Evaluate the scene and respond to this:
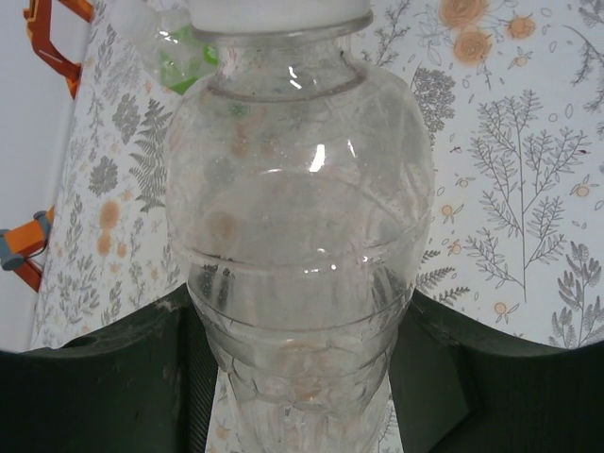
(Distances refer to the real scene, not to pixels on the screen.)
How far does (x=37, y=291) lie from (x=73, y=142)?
9.84 inches

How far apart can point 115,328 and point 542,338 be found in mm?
304

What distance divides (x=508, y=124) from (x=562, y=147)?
0.044 meters

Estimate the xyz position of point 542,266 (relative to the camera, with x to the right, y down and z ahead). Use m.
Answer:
(0.188, 0.030, 0.282)

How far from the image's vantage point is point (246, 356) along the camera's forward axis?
0.104m

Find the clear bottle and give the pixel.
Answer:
(300, 236)

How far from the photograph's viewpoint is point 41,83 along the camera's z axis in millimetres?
574

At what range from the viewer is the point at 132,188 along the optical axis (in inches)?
19.60

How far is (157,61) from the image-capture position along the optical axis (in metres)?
0.335

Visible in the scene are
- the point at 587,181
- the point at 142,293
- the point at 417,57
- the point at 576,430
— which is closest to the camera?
the point at 576,430

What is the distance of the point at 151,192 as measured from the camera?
480 mm

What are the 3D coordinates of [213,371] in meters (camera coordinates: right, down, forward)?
(-0.027, 0.046, 0.117)

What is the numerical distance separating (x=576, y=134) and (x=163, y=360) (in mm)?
331

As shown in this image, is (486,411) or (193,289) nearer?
(486,411)

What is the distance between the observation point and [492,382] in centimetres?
6.1

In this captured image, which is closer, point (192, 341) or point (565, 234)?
point (192, 341)

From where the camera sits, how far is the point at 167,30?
1.047 feet

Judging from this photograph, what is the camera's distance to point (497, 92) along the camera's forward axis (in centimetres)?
31.0
